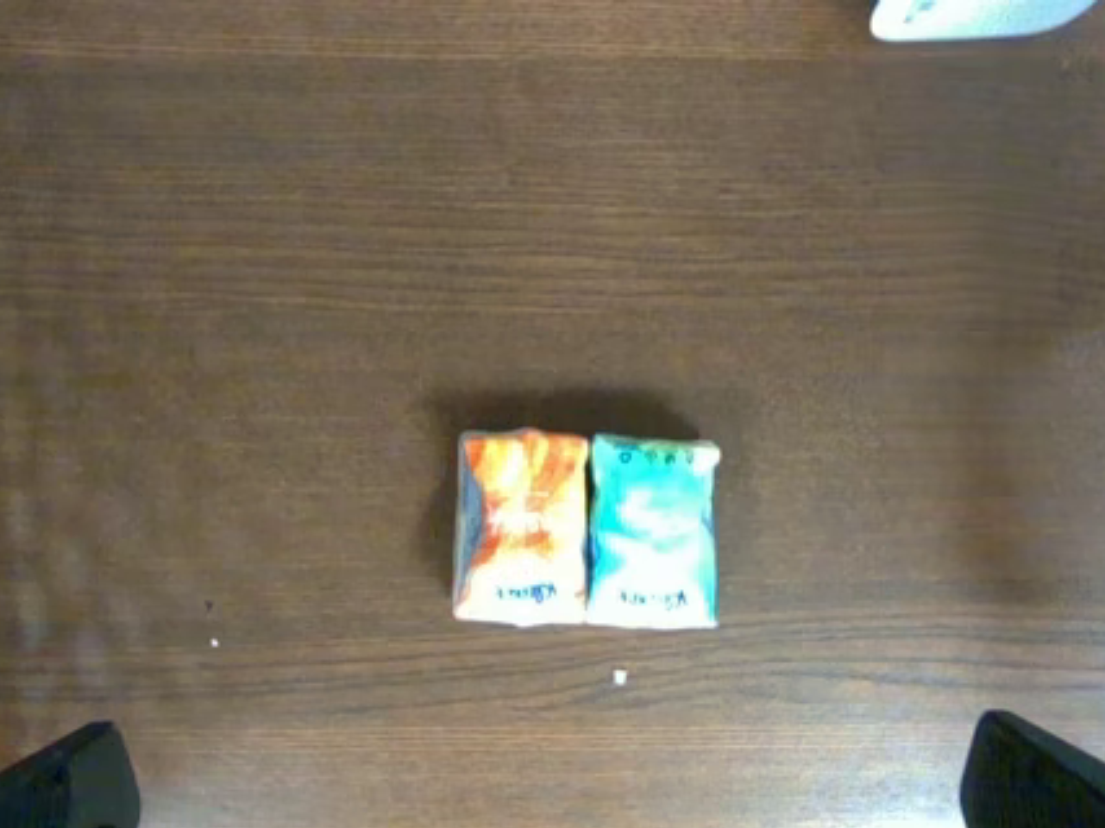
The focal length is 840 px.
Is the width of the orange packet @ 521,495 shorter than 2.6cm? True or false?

False

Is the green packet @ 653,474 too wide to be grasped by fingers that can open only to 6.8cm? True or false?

False

